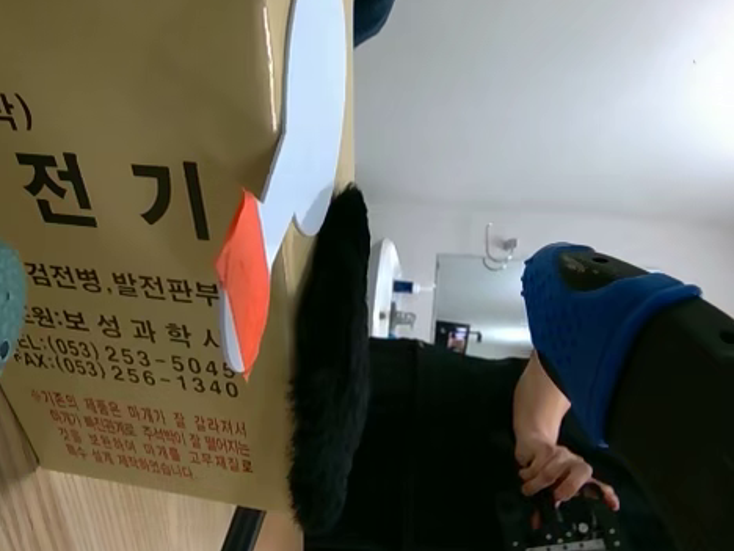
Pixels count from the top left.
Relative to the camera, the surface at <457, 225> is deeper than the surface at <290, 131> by 2.5m.
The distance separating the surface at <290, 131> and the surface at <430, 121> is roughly 1.9m.
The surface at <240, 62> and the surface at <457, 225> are 2.5m apart.
